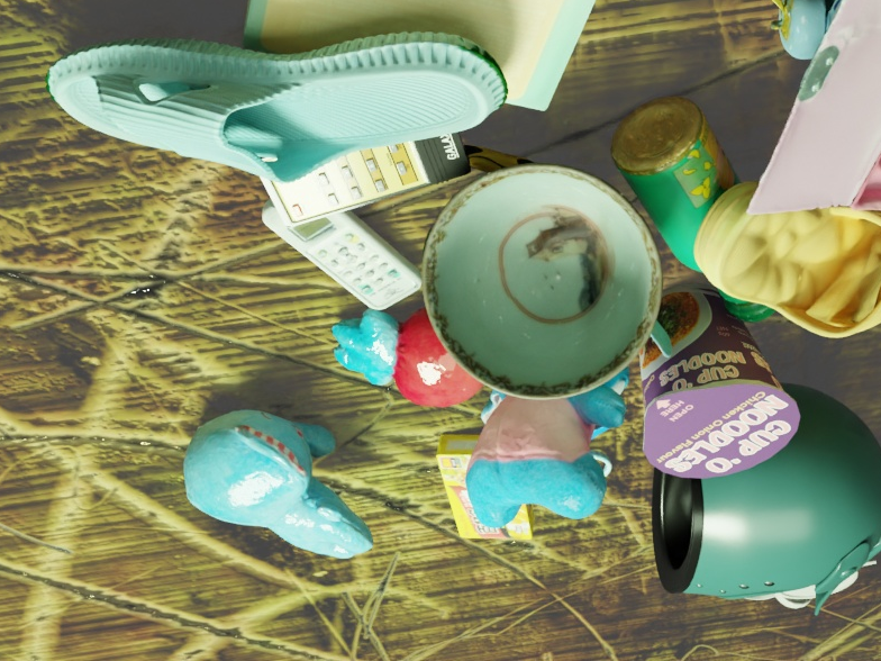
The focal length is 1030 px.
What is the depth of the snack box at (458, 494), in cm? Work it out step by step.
Opposite edges: (466, 434), (499, 539)
Real span ≈ 10.6 cm
Span in pixels = √((499 − 466)² + (539 − 434)²) = 110 px
Depth = focal length × real span ÷ span in pixels = 1030 × 10.6 ÷ 110 = 99.3 cm
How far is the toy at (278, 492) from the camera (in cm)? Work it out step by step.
Opposite edges: (182, 469), (368, 527)
Real span ≈ 16.8 cm
Span in pixels = √((368 − 182)² + (527 − 469)²) = 195 px
Depth = focal length × real span ÷ span in pixels = 1030 × 16.8 ÷ 195 = 88.7 cm
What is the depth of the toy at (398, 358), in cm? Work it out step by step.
Opposite edges: (332, 327), (481, 388)
Real span ≈ 13.0 cm
Span in pixels = √((481 − 332)² + (388 − 327)²) = 161 px
Depth = focal length × real span ÷ span in pixels = 1030 × 13.0 ÷ 161 = 83.2 cm
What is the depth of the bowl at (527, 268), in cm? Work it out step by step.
Opposite edges: (422, 281), (662, 281)
Real span ≈ 16.6 cm
Span in pixels = 662 − 422 = 240 px
Depth = focal length × real span ÷ span in pixels = 1030 × 16.6 ÷ 240 = 71.2 cm
